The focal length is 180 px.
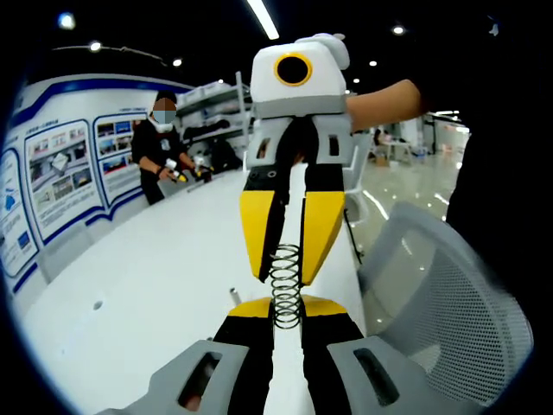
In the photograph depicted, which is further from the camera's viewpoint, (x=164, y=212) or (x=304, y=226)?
(x=164, y=212)

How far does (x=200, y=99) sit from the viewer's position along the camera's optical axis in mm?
2027

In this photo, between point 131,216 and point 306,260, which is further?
point 131,216

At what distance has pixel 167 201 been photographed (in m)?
1.08

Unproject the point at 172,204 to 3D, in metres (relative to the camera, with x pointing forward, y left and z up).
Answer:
(0.990, 0.672, 0.047)

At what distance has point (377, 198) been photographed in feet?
7.70

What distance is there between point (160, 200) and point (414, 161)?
251.25 inches

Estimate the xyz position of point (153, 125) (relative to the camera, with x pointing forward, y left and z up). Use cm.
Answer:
(102.3, 96.5, 65.1)

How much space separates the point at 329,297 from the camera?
28.5 centimetres

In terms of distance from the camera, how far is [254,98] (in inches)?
5.08

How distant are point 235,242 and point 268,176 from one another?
42.1 centimetres

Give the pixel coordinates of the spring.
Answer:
(285, 286)

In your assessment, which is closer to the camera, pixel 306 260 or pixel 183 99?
pixel 306 260

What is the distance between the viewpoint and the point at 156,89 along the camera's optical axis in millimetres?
1913

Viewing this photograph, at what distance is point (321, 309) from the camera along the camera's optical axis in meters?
0.08

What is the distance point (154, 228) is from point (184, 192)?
0.65m

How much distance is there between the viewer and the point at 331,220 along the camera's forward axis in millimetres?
86

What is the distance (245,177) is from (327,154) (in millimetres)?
1308

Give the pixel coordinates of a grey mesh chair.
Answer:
(449, 303)
